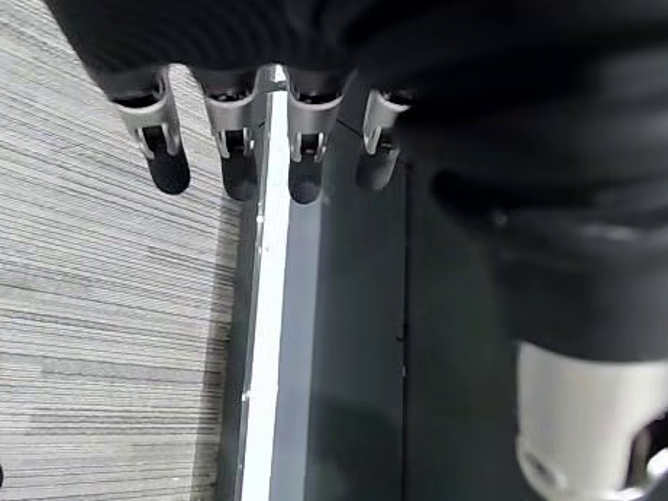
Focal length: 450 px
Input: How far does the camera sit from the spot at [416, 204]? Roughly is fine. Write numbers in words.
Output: thirty-four inches
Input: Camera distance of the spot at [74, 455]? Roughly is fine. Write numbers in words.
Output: twenty-two inches
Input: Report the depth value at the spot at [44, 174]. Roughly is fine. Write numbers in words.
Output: twenty-four inches
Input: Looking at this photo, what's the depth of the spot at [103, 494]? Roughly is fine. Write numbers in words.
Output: twenty-two inches
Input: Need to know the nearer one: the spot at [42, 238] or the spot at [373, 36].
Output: the spot at [373, 36]
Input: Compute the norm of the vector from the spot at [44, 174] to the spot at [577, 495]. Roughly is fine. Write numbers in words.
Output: twenty-seven inches
